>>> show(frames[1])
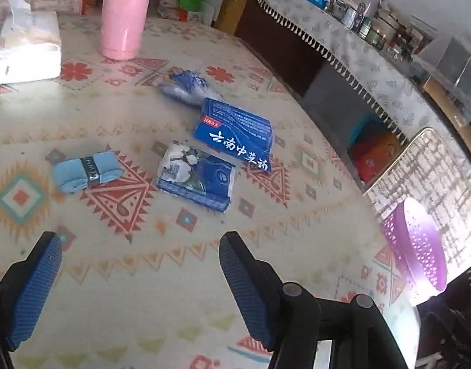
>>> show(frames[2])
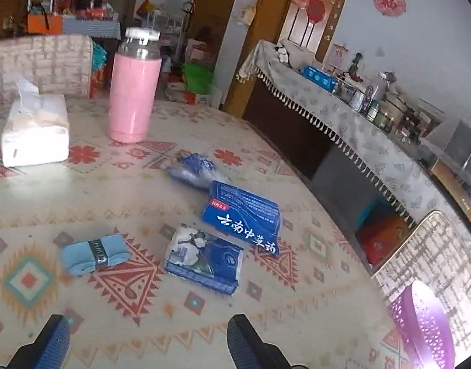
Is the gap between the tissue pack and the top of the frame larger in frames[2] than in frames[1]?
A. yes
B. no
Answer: A
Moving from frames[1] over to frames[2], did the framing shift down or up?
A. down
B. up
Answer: B
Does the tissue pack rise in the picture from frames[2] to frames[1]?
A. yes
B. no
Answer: A
